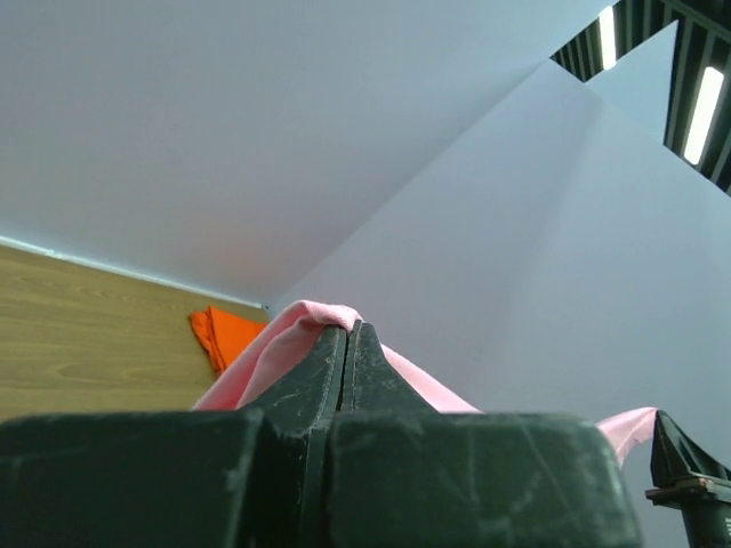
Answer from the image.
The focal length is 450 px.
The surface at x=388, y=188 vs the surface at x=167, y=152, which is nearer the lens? the surface at x=167, y=152
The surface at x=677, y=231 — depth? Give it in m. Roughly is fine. roughly 0.80 metres
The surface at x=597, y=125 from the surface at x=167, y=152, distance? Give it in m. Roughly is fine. roughly 0.83 metres
